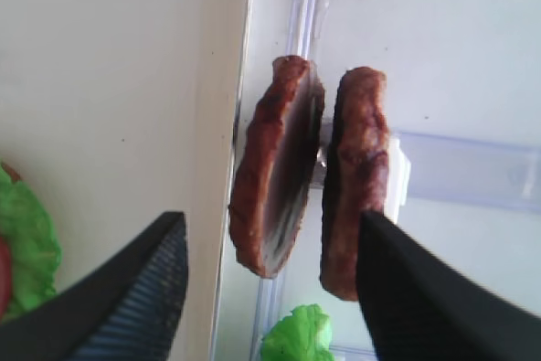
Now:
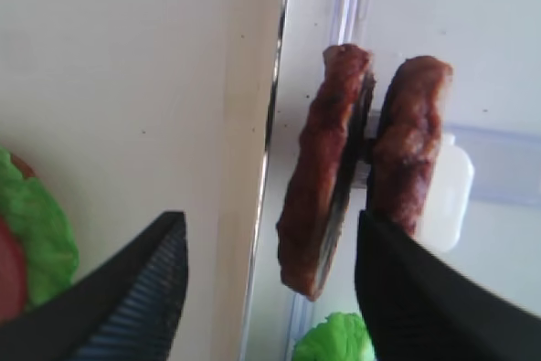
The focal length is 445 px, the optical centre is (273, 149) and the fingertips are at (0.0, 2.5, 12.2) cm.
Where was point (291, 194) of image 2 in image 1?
[239, 177]
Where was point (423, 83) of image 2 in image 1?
[364, 89]
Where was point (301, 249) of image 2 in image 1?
[246, 225]
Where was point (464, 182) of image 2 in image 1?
[404, 176]
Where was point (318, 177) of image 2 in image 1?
[260, 162]
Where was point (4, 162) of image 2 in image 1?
out of view
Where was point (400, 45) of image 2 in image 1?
[348, 58]
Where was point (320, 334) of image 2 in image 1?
[285, 327]
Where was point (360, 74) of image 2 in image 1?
[298, 78]
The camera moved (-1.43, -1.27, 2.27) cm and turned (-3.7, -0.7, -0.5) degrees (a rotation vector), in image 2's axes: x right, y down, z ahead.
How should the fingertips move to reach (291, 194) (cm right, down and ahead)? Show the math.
Match in image 1: (239, 177)
Lens distortion: small
With the camera's turn undone = (239, 177) rotated by (3.7, 0.7, 0.5) degrees = (244, 148)
Parallax in x = 244 - 291 = -47 px
Pixels from centre = 244 - 273 = -29 px
Depth = (focal length · move right - pixels from centre · move ahead) / parallax = (445 · (-1.43) - (-29) · 2.27) / (-47) = (-636.35 - (-65.83)) / (-47) = -570.52 / (-47) = 12.1 cm
Right of the camera = (x - centre x) · depth / focal length = (291 - 273) · 12.1 / 445 = 0.5 cm
Down from the camera = (y - centre y) · depth / focal length = (194 - 149) · 12.1 / 445 = 1.2 cm
From the fingertips = (right, down, depth) - fingertips = (0.5, 1.2, 12.1) - (0.0, 2.5, 12.2) = (0.5, -1.3, -0.1) cm
Would closing now pinch that exact spot? maybe
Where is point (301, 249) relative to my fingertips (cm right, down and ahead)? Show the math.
Match in image 1: (246, 225)
Lens distortion: small
With the camera's turn undone = (246, 225) rotated by (3.7, 0.7, 0.5) degrees = (251, 195)
Parallax in y = 195 - 249 = -54 px
Pixels from centre = 195 - 149 = 46 px
Depth = (focal length · move down - pixels from centre · move ahead) / parallax = (445 · (-1.27) - 46 · 2.27) / (-54) = (-565.15 - 104.42) / (-54) = -669.57 / (-54) = 12.4 cm
Right of the camera = (x - centre x) · depth / focal length = (301 - 273) · 12.4 / 445 = 0.8 cm
Down from the camera = (y - centre y) · depth / focal length = (249 - 149) · 12.4 / 445 = 2.8 cm
From the fingertips = (right, down, depth) - fingertips = (0.8, 2.8, 12.4) - (0.0, 2.5, 12.2) = (0.8, 0.3, 0.2) cm
Would closing now pinch that exact spot? yes
